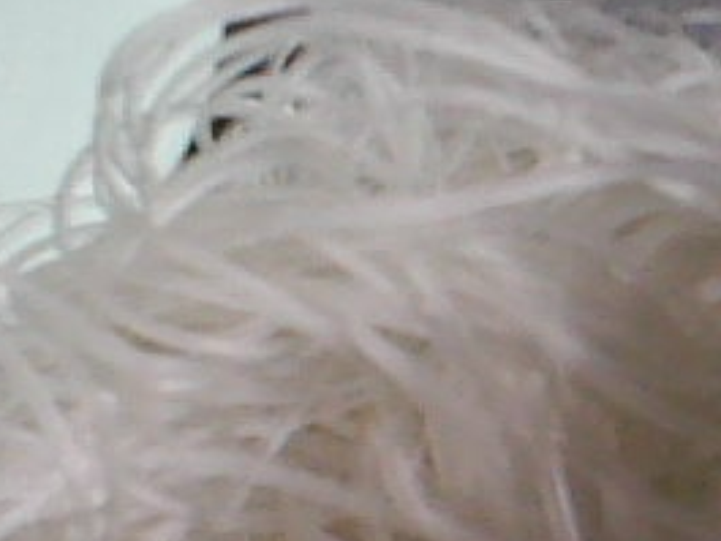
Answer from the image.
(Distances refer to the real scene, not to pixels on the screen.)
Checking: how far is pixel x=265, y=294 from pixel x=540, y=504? 0.035 metres
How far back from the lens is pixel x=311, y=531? 0.135 metres
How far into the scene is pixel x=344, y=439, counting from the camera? 0.137 metres
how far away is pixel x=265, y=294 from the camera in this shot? 0.137 metres
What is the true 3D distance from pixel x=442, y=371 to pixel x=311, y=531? 0.021 metres
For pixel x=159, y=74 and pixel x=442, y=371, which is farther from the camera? pixel x=159, y=74
